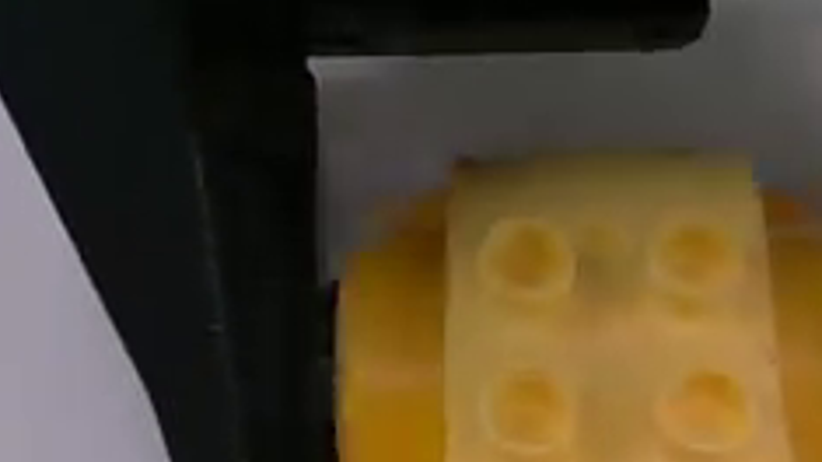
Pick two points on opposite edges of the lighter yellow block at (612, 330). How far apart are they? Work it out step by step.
Actual size ~ 3.1 cm
Endpoints: (445, 330), (774, 330)
Apparent size = 774 - 445 = 329 px
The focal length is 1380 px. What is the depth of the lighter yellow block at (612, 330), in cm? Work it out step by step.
Distance = focal length * actual size / apparent size = 1380 * 3.1 / 329 = 13.0 cm
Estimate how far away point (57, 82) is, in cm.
11.9
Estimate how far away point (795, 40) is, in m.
0.197
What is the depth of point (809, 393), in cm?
13.0
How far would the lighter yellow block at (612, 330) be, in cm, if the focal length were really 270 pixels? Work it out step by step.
Distance = focal length * actual size / apparent size = 270 * 3.1 / 329 = 2.5 cm
